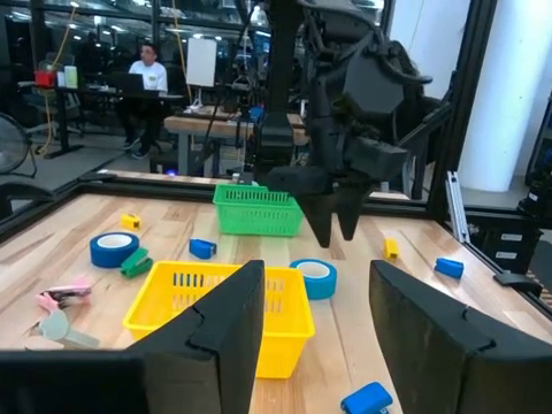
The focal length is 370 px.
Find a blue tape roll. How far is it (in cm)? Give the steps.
Pixel: (320, 271)
Opposite edges: (307, 258), (329, 296)
Size in pixels = sqrt((329 - 307)^2 + (296 - 258)^2) = 44 px
Physical size ≈ 5.8 cm
Distance = focal length * physical size / size in pixels = 370 * 5.8 / 44 = 48.8 cm
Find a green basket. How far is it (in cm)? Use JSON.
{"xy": [258, 212], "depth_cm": 60.4}
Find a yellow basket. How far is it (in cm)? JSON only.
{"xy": [169, 293], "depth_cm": 38.5}
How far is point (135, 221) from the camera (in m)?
0.600
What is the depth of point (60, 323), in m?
0.315
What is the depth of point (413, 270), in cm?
55.9
